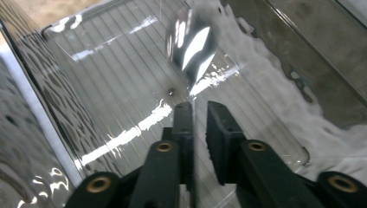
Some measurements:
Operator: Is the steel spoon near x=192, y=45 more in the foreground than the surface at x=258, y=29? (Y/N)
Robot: N.
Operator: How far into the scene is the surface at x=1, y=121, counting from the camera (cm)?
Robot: Approximately 11.7 centimetres.
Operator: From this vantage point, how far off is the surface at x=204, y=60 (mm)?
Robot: Approximately 195 millimetres.
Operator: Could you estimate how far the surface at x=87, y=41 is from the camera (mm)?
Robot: Approximately 188 millimetres.
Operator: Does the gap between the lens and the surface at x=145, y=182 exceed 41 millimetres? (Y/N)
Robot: Y.
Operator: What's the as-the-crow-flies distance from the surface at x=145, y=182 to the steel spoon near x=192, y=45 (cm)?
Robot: Approximately 16.8 centimetres.
